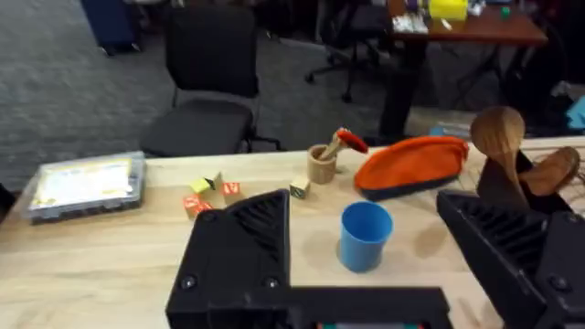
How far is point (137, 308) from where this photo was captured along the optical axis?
1.640ft

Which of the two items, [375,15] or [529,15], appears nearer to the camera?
[529,15]

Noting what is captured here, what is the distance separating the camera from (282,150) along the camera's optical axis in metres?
2.034

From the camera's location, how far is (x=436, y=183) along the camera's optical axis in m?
0.665

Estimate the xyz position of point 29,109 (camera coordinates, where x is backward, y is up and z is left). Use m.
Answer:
(-2.441, 0.432, 1.909)

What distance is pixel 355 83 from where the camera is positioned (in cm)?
266.9

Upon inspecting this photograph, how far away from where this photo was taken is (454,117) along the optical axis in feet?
6.960

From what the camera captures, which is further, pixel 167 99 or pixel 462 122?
pixel 167 99

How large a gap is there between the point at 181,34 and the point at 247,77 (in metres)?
0.354

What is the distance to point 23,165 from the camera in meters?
2.017

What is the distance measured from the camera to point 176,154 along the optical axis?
136.7 centimetres

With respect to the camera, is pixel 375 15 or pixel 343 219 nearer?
pixel 343 219

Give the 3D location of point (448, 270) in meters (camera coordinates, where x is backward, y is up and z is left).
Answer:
(-0.543, -0.166, -0.259)

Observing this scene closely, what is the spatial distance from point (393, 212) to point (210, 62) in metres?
1.251

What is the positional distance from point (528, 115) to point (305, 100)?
59.57 inches

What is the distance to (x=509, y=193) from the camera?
1.727 ft

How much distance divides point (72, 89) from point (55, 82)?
0.712 feet
